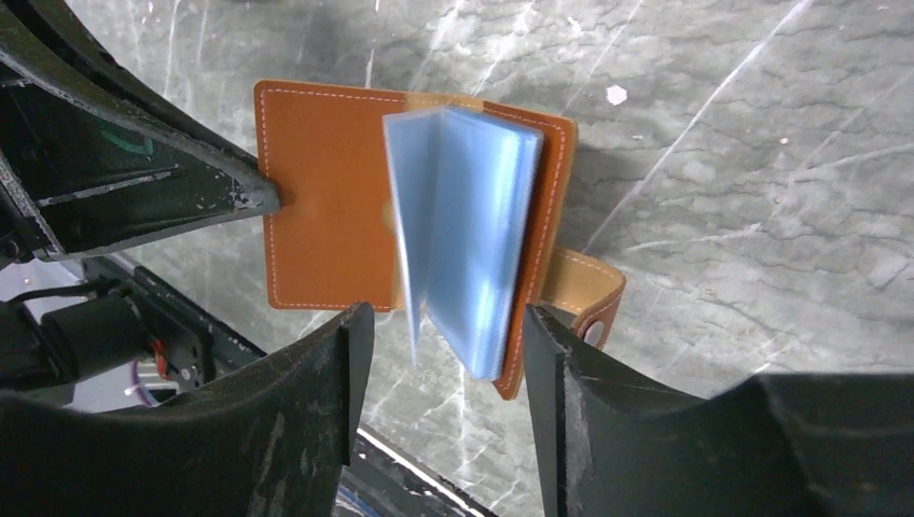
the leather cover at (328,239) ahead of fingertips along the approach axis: 5.9 cm
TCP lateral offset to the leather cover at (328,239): left: 5.6 cm
